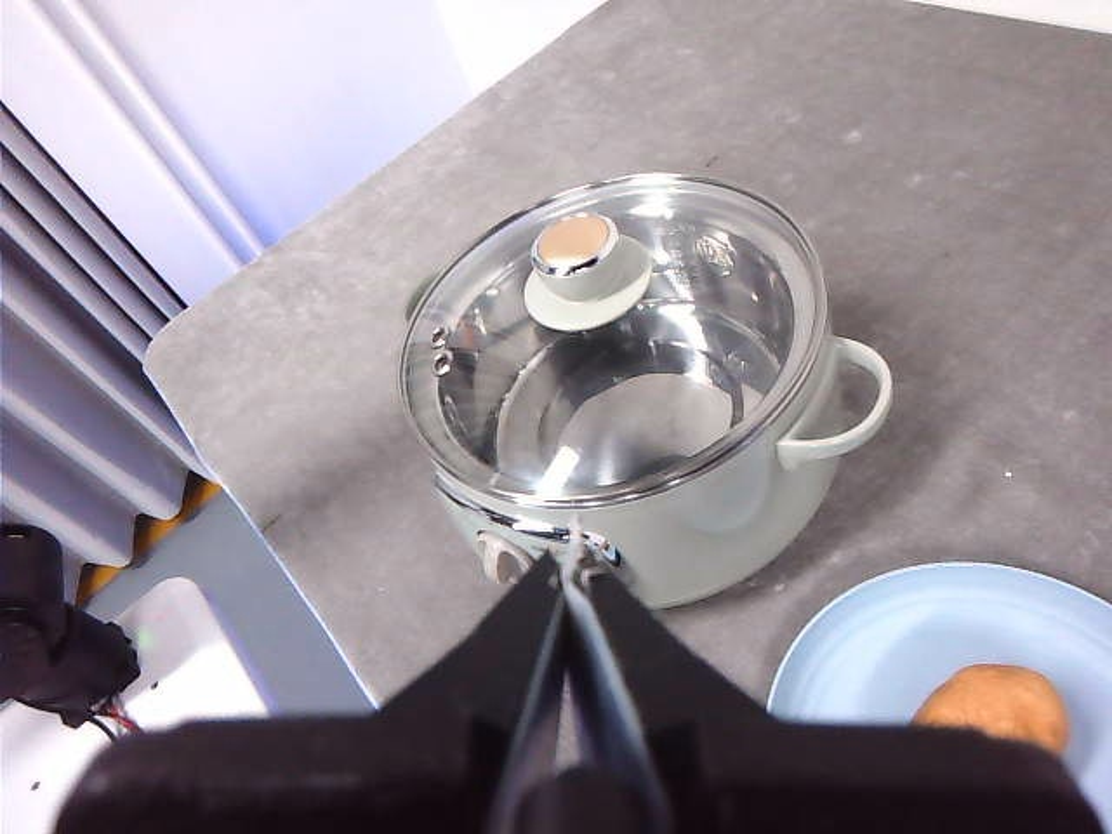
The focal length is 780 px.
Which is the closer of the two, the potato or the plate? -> Between the potato and the plate, the lens is nearest to the potato.
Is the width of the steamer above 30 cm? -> No.
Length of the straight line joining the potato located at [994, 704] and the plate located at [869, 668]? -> The straight-line distance between the potato and the plate is 7.3 cm.
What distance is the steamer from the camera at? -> Seen from the camera, the steamer lies at a depth of 38.0 cm.
